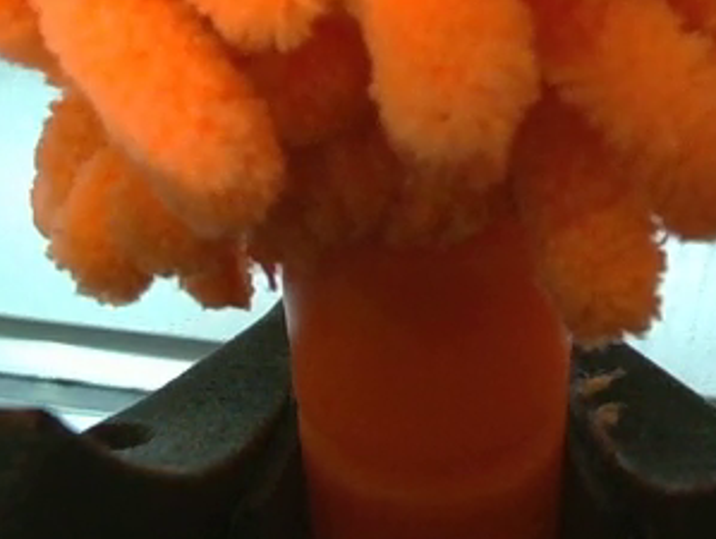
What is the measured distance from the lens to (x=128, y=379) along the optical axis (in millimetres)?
251

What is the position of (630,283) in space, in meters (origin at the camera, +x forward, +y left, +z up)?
(0.061, -0.018, -0.001)

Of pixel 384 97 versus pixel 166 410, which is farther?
pixel 166 410

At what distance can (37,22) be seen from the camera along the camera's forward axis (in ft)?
0.198

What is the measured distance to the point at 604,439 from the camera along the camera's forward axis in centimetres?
7.9

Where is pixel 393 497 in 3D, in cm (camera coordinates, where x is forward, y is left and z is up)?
(8.2, -0.3, -1.9)

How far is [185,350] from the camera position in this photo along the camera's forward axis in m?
0.246

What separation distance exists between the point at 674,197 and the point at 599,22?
0.039 feet

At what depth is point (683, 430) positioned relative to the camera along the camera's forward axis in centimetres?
7.9

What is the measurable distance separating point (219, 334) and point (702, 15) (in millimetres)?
196

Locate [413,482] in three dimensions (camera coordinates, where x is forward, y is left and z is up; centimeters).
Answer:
(8.1, -0.5, -1.8)

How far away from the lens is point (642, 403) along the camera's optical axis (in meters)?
0.086

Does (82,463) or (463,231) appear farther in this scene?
(463,231)

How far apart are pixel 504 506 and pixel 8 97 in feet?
0.600

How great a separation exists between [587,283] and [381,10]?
0.073ft

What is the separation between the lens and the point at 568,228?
0.203 ft

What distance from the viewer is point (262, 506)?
0.223 ft

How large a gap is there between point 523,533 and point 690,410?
0.018 m

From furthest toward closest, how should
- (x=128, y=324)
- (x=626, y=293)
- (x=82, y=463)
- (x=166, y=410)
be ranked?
1. (x=128, y=324)
2. (x=166, y=410)
3. (x=626, y=293)
4. (x=82, y=463)

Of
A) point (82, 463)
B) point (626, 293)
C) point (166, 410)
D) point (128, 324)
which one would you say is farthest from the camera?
point (128, 324)

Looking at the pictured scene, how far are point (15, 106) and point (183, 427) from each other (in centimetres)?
16.8

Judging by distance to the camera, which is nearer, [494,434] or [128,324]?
[494,434]

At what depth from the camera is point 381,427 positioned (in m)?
0.080
